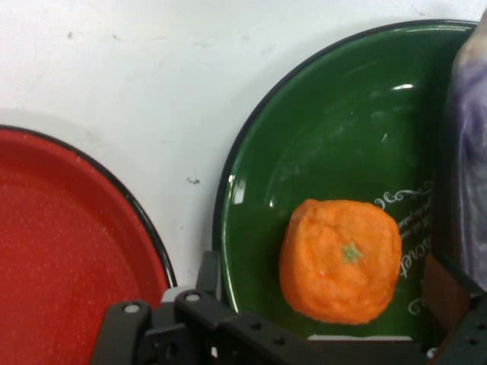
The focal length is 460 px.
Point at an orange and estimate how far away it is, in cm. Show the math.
Location: (340, 258)
Edge pixels: (334, 322), (346, 200)
Size in the image = √((346 − 334)² + (322 − 200)²) = 123 px
Actual size ≈ 5.6 cm
Depth = focal length × actual size ÷ size in the image = 460 × 5.6 ÷ 123 = 20.9 cm
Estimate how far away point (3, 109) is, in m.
0.287
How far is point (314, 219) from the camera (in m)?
0.212
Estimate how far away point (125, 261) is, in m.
0.245
